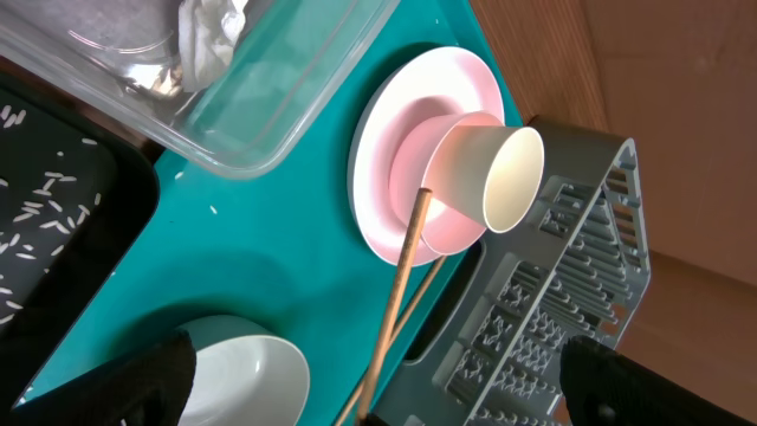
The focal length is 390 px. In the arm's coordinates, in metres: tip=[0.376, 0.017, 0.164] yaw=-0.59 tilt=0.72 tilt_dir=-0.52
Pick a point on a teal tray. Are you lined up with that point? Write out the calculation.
Teal tray: at (272, 262)
Spot straight below the gripper: (177, 178)
Gap right in the image ≈ 0.051 m
Gap up in the image ≈ -0.074 m
Image right, in the arm's axes = (cos(yaw), sin(yaw)) = (cos(-0.59), sin(-0.59)) = (0.831, -0.556)
Image up, in the arm's axes = (-sin(yaw), cos(yaw)) = (0.556, 0.831)
Move = gap right · image right + gap up · image up = 0.051 · (0.831, -0.556) + (-0.074) · (0.556, 0.831) = (0.001, -0.090) m
Goal = tip + move = (0.376, 0.017) + (0.001, -0.090) = (0.377, -0.073) m
Distance to move = √(0.001² + (-0.090)²) = 0.090 m
Lined up (within 0.02 m)? 0.090 ≥ 0.02, so no
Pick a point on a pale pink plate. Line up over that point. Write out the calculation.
Pale pink plate: at (442, 84)
Spot straight below the gripper: (177, 178)
Gap right in the image ≈ 0.203 m
Gap up in the image ≈ 0.041 m
Image right, in the arm's axes = (cos(yaw), sin(yaw)) = (cos(-0.59), sin(-0.59)) = (0.831, -0.556)
Image up, in the arm's axes = (-sin(yaw), cos(yaw)) = (0.556, 0.831)
Move = gap right · image right + gap up · image up = 0.203 · (0.831, -0.556) + 0.041 · (0.556, 0.831) = (0.191, -0.079) m
Goal = tip + move = (0.376, 0.017) + (0.191, -0.079) = (0.567, -0.062) m
Distance to move = √(0.191² + (-0.079)²) = 0.207 m
Lined up to begin with (within 0.02 m)? 0.207 ≥ 0.02, so no
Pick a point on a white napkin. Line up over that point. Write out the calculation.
White napkin: at (211, 18)
Spot straight below the gripper: (177, 178)
Gap right in the image ≈ 0.018 m
Gap up in the image ≈ 0.079 m
Image right, in the arm's axes = (cos(yaw), sin(yaw)) = (cos(-0.59), sin(-0.59)) = (0.831, -0.556)
Image up, in the arm's axes = (-sin(yaw), cos(yaw)) = (0.556, 0.831)
Move = gap right · image right + gap up · image up = 0.018 · (0.831, -0.556) + 0.079 · (0.556, 0.831) = (0.059, 0.056) m
Goal = tip + move = (0.376, 0.017) + (0.059, 0.056) = (0.435, 0.073) m
Distance to move = √(0.059² + 0.056²) = 0.081 m
Lined up to begin with (within 0.02 m)? 0.081 ≥ 0.02, so no
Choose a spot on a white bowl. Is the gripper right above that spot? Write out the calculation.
White bowl: at (251, 388)
Spot straight below the gripper: (177, 178)
Gap right in the image ≈ 0.019 m
Gap up in the image ≈ -0.168 m
Image right, in the arm's axes = (cos(yaw), sin(yaw)) = (cos(-0.59), sin(-0.59)) = (0.831, -0.556)
Image up, in the arm's axes = (-sin(yaw), cos(yaw)) = (0.556, 0.831)
Move = gap right · image right + gap up · image up = 0.019 · (0.831, -0.556) + (-0.168) · (0.556, 0.831) = (-0.078, -0.150) m
Goal = tip + move = (0.376, 0.017) + (-0.078, -0.150) = (0.298, -0.133) m
Distance to move = √((-0.078)² + (-0.150)²) = 0.169 m
Lined up (within 0.02 m)? 0.169 ≥ 0.02, so no
